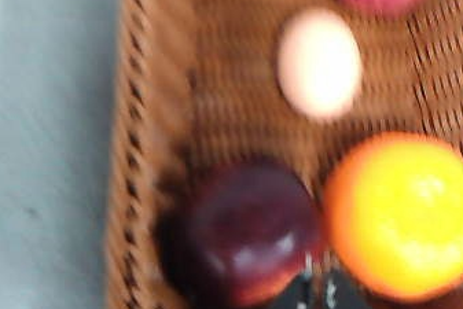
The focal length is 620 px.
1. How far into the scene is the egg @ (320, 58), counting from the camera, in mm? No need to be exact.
~311 mm
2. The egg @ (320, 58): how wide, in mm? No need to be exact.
~43 mm
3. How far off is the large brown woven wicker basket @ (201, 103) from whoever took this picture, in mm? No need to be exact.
~323 mm
